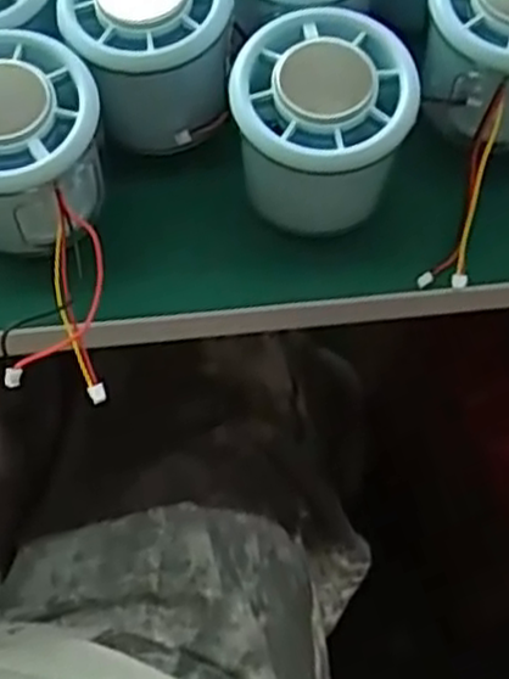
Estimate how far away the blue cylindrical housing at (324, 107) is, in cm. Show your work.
Opposite edges: (327, 6), (326, 234)
Actual span ≈ 7.5 cm
Apparent span = √((327 - 326)² + (234 - 6)²) = 228 px
Focal length ≈ 910 px
Distance from the camera = focal length · actual span / apparent span = 910 · 7.5 / 228 = 29.9 cm
